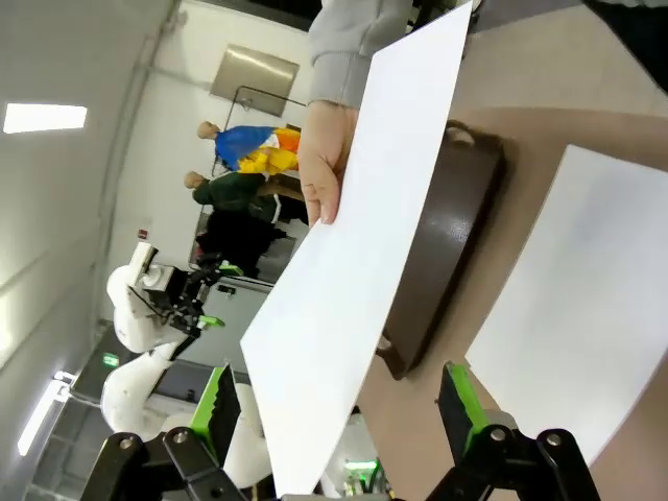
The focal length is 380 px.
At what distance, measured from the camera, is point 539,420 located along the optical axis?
31.7 centimetres

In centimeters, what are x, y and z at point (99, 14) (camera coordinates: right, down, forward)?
(-184.8, -193.7, 204.9)

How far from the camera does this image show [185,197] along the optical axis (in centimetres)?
398.9

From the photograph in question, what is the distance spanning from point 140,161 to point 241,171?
147.4 centimetres

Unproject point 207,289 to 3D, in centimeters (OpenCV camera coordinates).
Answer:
(-22.3, 4.8, 62.5)

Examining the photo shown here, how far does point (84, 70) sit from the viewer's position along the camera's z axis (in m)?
2.222

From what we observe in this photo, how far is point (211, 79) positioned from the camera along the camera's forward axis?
362.7 centimetres

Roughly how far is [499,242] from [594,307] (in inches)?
6.86

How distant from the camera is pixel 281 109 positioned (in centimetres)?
385.4

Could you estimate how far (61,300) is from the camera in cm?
296.6

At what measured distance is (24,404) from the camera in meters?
2.294

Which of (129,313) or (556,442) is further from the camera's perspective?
(129,313)

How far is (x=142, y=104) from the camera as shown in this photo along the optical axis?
3544 millimetres

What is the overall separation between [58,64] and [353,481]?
295.5 centimetres

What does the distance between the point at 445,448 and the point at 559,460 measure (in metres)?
0.420

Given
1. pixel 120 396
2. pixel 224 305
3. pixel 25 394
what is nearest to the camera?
pixel 120 396

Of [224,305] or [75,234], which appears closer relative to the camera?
[75,234]

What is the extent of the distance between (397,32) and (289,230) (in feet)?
13.601

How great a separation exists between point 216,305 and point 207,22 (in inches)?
131.91

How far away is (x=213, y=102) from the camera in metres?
3.716

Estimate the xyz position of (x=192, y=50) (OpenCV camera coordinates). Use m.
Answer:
(-1.578, -2.320, 3.473)

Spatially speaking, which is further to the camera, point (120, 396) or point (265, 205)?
point (265, 205)

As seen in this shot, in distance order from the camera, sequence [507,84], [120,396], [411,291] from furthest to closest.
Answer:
[507,84] > [120,396] > [411,291]
